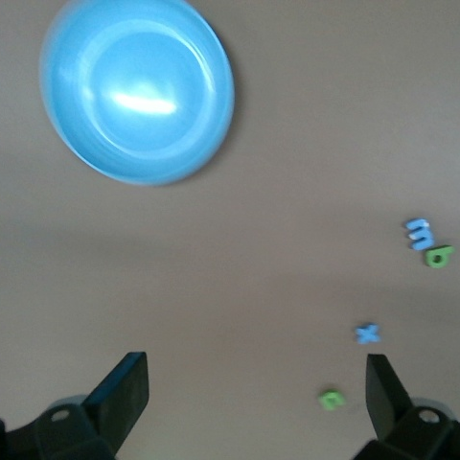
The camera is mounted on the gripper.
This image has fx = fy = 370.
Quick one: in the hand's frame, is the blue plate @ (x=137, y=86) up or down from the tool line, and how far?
The gripper should go 0.203 meters up.
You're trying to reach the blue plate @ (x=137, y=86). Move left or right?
It's left for the blue plate @ (x=137, y=86).
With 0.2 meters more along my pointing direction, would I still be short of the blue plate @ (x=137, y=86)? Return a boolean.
True
